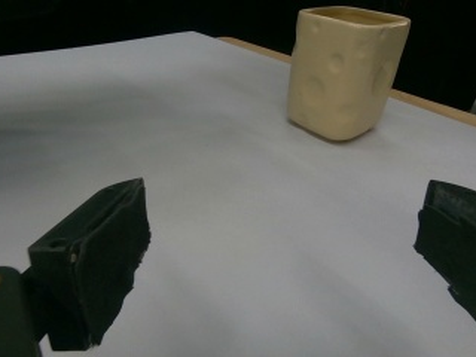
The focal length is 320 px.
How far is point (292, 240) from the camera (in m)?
0.21
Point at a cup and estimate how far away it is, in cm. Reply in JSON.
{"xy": [351, 39], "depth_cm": 26.4}
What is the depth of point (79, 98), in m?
0.38
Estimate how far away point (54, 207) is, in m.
0.23
